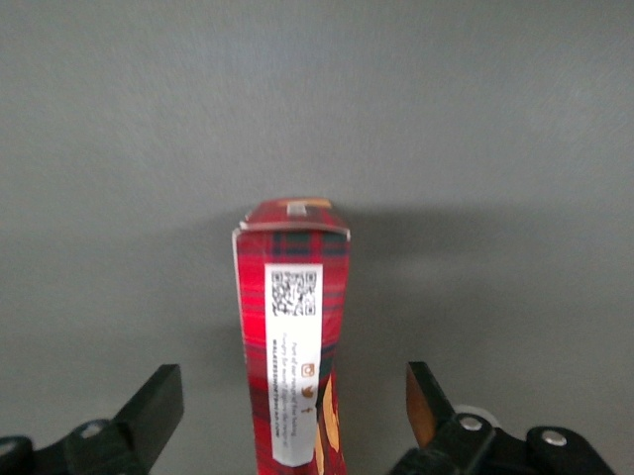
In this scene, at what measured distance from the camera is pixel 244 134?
8.63 inches

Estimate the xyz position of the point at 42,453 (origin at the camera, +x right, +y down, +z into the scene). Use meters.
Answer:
(-0.073, 0.056, 0.101)

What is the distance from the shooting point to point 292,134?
0.722 feet

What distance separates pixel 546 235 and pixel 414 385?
16.0cm

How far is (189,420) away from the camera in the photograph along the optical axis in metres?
0.26

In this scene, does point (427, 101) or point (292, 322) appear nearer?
point (292, 322)

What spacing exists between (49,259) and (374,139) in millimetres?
207

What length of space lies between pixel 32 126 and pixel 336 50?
17.5 cm

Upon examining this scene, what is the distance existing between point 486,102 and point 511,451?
7.40 inches

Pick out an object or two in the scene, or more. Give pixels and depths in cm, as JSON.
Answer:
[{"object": "box", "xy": [292, 297], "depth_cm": 13.1}]

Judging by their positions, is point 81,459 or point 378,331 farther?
point 378,331

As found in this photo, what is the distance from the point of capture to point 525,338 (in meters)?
0.25

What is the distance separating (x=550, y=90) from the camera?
221 mm

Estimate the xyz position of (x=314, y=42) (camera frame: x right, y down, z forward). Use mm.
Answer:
(-3, -111, 211)

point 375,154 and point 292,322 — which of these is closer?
point 292,322

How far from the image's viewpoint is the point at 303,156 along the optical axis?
8.78 inches

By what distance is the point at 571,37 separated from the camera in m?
0.21

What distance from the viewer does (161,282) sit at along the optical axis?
235 millimetres
